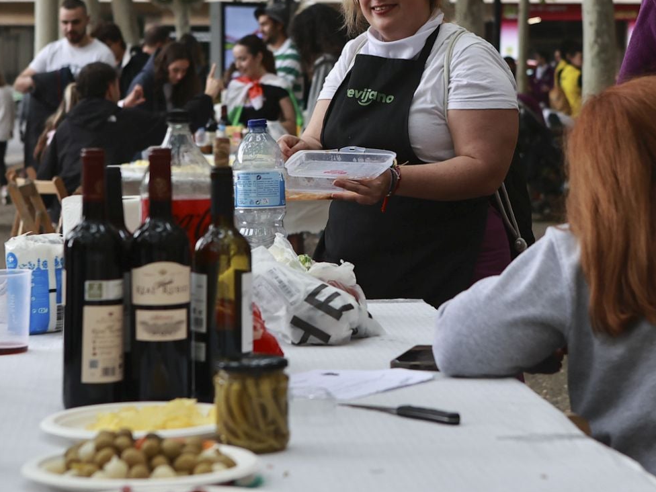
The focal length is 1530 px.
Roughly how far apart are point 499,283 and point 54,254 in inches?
50.8

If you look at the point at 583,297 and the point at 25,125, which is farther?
the point at 25,125

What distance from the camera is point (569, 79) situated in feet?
73.0

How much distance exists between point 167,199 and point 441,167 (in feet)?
5.91

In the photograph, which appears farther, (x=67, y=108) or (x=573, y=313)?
(x=67, y=108)

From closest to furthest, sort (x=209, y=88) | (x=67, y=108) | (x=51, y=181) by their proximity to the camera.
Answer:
(x=51, y=181)
(x=67, y=108)
(x=209, y=88)

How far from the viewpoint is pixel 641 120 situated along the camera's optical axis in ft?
8.91

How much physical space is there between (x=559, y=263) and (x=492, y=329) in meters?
0.19

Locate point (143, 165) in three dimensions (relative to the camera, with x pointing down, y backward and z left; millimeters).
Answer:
(-447, -8472, 1016)

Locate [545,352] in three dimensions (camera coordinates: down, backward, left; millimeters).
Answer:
(196, -2828, -401)

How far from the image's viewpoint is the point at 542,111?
68.3 ft

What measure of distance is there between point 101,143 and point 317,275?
663 centimetres

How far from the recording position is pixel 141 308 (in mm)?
2682

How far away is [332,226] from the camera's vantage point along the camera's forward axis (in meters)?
4.80

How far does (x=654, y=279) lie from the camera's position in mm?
2676

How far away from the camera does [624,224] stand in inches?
105

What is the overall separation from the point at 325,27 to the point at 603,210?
10.3 meters

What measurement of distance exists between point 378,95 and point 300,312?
1.28m

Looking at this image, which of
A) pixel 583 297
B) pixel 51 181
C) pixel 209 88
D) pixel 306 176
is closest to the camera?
pixel 583 297

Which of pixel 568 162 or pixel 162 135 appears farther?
pixel 162 135

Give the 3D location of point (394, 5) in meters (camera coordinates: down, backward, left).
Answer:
(-0.73, -4.60, -0.20)

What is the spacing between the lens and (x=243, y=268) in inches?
110

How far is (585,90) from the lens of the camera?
14225 mm
